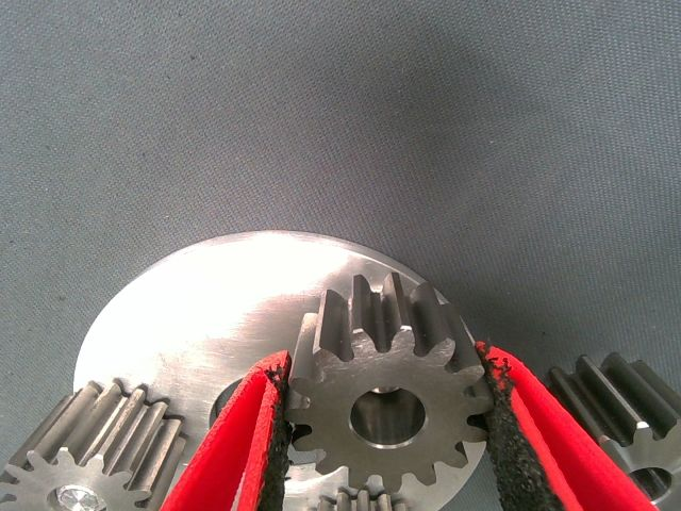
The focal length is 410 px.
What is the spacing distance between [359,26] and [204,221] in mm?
65

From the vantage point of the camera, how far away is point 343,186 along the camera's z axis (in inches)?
4.43

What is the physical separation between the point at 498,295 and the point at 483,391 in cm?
5.3

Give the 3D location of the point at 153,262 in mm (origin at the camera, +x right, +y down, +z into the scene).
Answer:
(-57, 4, 120)

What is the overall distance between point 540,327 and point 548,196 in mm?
44

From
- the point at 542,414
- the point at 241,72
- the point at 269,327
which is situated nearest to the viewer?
the point at 542,414

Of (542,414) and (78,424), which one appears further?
(78,424)

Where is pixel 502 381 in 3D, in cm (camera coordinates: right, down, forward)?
(2.9, 2.5, 7.7)

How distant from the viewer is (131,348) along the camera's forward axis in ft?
0.404

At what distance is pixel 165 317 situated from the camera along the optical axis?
0.392ft

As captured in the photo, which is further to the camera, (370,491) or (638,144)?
(370,491)

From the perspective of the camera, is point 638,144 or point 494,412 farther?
point 638,144

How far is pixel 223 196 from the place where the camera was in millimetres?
113

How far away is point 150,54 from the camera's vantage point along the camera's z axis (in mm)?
99

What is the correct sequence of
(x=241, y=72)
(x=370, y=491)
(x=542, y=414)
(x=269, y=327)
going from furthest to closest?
(x=370, y=491) → (x=269, y=327) → (x=241, y=72) → (x=542, y=414)

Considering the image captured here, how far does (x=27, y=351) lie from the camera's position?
132 mm

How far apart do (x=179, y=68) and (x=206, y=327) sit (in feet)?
0.232

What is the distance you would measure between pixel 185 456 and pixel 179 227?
3.21 inches

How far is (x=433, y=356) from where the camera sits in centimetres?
7.5

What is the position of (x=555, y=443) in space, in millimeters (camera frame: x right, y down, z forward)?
(34, 31, 65)

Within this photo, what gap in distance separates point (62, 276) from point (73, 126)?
0.150 ft

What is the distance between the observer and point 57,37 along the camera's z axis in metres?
0.097

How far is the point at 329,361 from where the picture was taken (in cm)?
7.5
